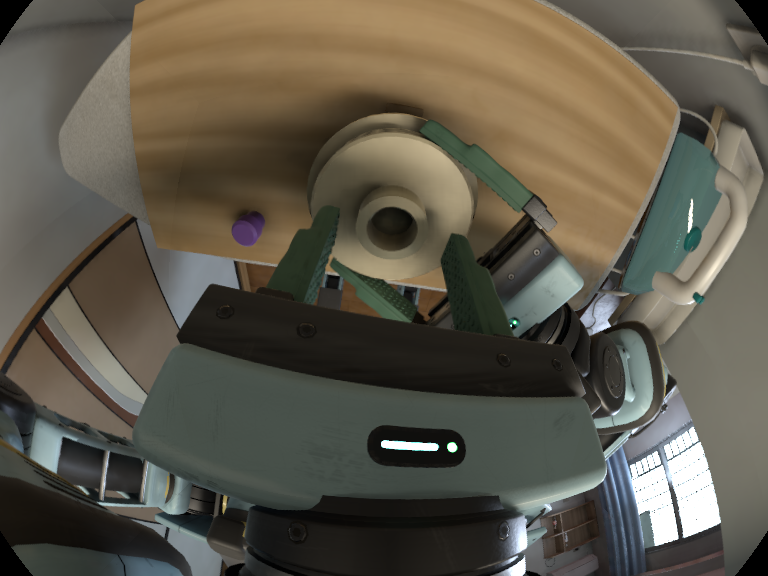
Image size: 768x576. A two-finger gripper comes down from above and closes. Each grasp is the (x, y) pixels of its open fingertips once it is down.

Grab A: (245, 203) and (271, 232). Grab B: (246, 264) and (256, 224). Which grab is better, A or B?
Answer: A

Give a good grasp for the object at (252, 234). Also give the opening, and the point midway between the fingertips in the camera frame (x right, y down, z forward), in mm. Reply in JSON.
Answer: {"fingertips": [[237, 206], [270, 237]], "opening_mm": 53, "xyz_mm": [-145, -74, 276]}

